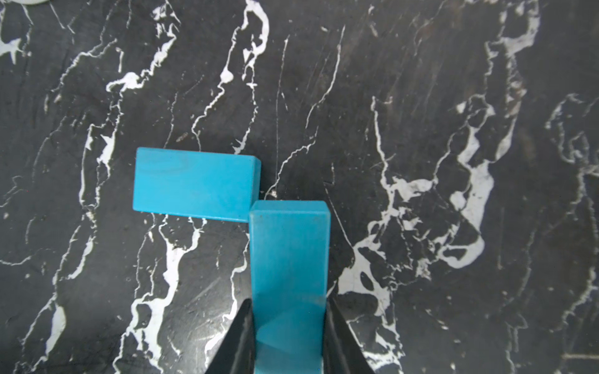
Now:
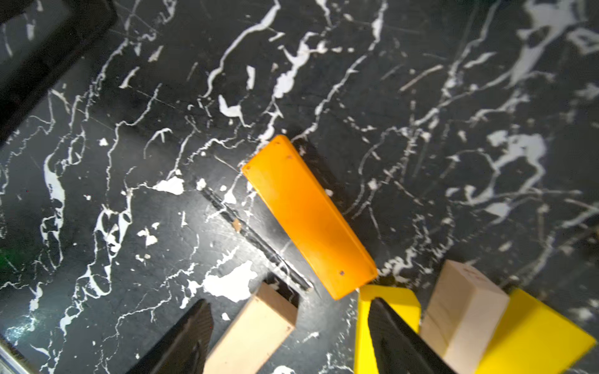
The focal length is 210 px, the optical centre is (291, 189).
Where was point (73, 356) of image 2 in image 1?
out of view
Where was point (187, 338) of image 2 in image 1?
on the gripper
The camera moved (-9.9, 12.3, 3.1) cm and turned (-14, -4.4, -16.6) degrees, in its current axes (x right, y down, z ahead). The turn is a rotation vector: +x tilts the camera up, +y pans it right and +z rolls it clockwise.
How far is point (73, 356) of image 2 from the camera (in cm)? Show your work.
Match in image 1: out of view, so can't triangulate
Estimated depth ≈ 18.8 cm
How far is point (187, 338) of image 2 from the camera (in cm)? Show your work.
Match in image 1: it moves with the camera, so can't triangulate
Estimated depth ≈ 7.2 cm
